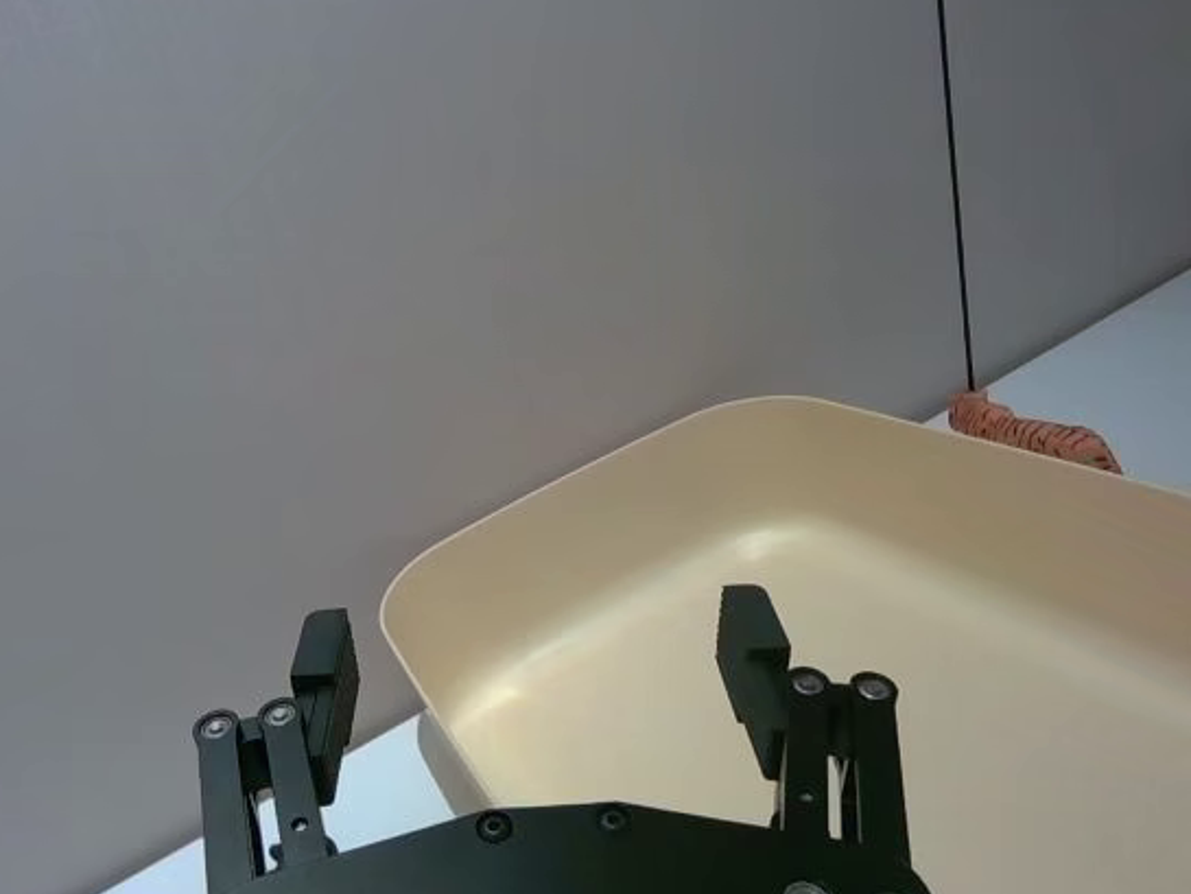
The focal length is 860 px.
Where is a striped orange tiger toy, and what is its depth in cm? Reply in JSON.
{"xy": [980, 418], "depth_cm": 43.2}
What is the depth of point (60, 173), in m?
0.293
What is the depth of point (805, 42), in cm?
42.7
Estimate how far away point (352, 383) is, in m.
0.366
